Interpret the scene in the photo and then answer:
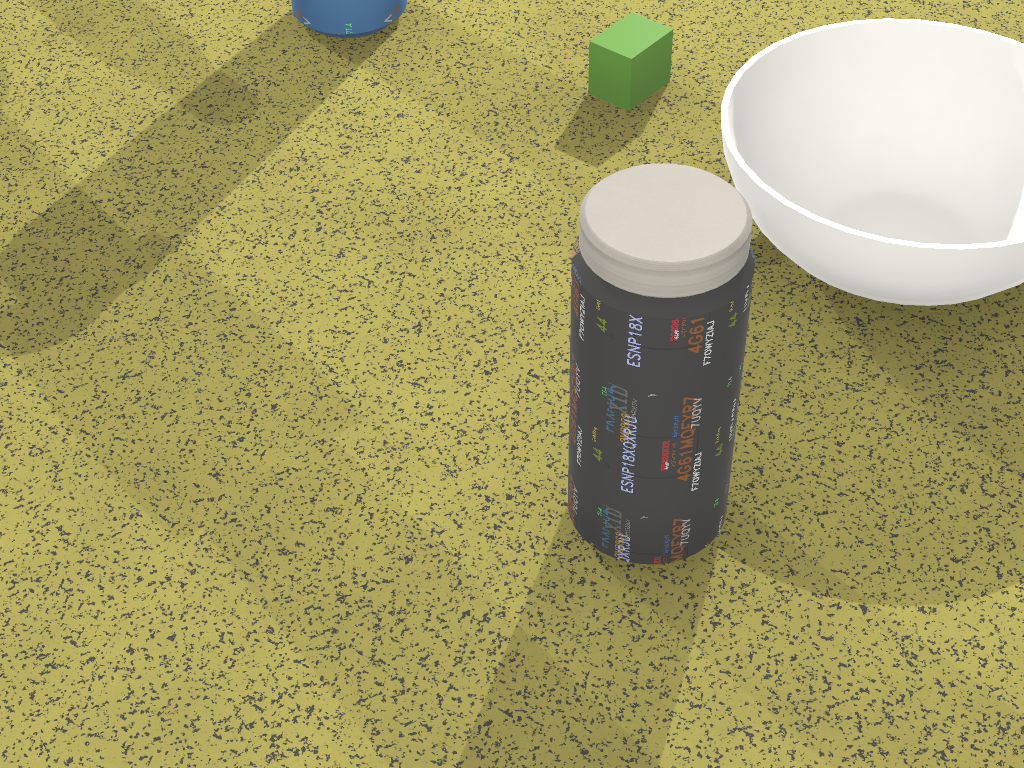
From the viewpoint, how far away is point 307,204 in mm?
773

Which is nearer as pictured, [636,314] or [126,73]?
[636,314]

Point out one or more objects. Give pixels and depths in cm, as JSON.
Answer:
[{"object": "block", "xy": [630, 61], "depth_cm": 80.6}, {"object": "jar", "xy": [656, 359], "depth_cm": 52.9}]

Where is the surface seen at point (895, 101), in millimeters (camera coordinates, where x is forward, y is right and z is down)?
(774, 185, -136)

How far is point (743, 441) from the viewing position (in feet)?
2.147

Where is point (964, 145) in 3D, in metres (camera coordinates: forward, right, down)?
(0.767, 0.216, -0.114)

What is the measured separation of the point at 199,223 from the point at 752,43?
0.318 m

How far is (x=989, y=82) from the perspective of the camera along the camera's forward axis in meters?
0.758

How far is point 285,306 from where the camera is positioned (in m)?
0.719

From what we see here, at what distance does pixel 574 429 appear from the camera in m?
0.580

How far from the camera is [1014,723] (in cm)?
55.5

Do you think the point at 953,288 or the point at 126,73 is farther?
the point at 126,73

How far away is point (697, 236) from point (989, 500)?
195mm

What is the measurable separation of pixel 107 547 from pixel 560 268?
0.243m

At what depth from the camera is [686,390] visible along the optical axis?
1.770ft

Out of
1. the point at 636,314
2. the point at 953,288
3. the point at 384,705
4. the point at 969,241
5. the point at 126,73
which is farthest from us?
the point at 126,73

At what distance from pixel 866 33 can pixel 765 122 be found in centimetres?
6.6

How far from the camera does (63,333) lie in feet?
2.323
